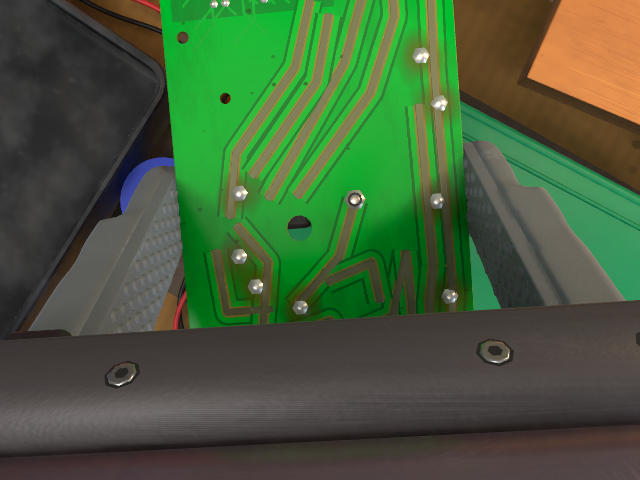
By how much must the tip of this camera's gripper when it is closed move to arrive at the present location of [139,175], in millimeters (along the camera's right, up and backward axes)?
(-111, 22, -165)

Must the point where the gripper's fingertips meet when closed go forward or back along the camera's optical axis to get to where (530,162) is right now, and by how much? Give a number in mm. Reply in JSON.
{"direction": "forward", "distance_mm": 90}

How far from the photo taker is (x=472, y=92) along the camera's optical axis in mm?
339

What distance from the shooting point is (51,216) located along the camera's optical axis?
0.352 metres

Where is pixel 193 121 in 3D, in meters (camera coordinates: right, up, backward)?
(-0.036, 0.034, -0.152)

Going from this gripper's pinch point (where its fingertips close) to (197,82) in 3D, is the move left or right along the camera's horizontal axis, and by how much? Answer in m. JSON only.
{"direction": "left", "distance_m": 0.035}

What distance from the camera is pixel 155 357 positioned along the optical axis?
7.5cm

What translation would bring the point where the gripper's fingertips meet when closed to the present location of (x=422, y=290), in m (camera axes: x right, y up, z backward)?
(0.029, -0.032, 0.012)

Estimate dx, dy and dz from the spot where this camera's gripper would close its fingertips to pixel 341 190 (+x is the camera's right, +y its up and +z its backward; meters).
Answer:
(0.006, -0.003, 0.012)

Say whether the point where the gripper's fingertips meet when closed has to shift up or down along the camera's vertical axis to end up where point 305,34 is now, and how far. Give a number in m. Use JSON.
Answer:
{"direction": "up", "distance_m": 0.040}

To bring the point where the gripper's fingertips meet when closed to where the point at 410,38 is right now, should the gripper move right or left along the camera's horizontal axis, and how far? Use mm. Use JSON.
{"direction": "right", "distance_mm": 25}

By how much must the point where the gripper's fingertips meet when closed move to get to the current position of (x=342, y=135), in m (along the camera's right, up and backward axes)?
(0.006, 0.012, 0.013)

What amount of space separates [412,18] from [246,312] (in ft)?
0.311

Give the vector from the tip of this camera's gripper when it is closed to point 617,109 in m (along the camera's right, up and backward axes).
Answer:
(0.130, 0.040, -0.071)

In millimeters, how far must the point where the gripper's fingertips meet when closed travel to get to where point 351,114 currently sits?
24

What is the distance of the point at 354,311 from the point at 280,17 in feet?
0.281

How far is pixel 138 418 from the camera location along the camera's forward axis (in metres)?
0.067

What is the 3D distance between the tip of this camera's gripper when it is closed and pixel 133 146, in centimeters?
18.8

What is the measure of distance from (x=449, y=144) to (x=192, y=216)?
0.248 ft

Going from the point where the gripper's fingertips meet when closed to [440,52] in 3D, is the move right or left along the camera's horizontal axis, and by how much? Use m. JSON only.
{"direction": "right", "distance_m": 0.033}
